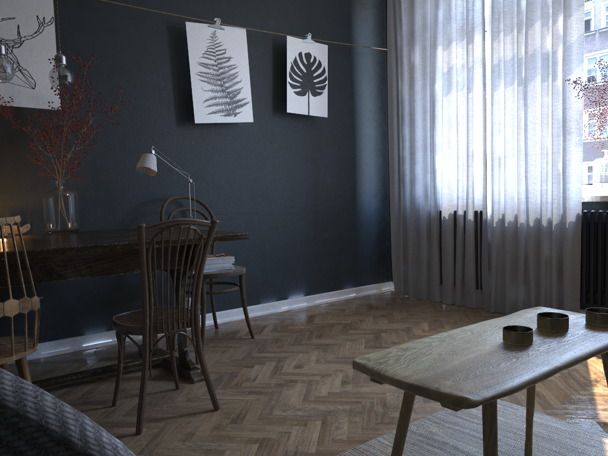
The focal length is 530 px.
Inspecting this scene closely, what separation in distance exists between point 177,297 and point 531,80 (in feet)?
8.72

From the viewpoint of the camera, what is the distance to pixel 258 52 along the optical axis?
154 inches

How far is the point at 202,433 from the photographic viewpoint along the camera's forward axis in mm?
1998

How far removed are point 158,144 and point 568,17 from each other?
2.71 metres

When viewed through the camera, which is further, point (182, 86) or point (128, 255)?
point (182, 86)

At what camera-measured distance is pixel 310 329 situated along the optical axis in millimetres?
3509

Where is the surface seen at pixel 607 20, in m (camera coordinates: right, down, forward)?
(2.00, -1.43, 3.48)

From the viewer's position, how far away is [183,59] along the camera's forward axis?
3.56 meters

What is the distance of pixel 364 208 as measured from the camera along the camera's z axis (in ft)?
15.3

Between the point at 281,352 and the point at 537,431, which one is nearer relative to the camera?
the point at 537,431

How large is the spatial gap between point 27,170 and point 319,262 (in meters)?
2.27

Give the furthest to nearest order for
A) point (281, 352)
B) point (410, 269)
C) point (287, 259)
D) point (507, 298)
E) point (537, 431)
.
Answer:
point (410, 269), point (287, 259), point (507, 298), point (281, 352), point (537, 431)

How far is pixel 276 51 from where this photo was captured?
4.02m

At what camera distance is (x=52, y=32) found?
9.75 ft

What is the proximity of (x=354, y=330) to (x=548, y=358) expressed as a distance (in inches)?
96.0

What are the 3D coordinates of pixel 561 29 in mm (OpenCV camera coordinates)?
(1632, -1313, 3338)

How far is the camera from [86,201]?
126 inches

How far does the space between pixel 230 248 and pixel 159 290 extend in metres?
0.60

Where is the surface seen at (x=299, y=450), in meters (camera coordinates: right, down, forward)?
(-0.02, 0.75, 1.84)

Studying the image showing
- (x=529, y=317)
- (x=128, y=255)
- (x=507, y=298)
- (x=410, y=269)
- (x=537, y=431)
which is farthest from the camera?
(x=410, y=269)

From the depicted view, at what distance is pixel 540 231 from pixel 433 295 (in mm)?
1040

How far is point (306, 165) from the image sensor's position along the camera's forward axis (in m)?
4.24
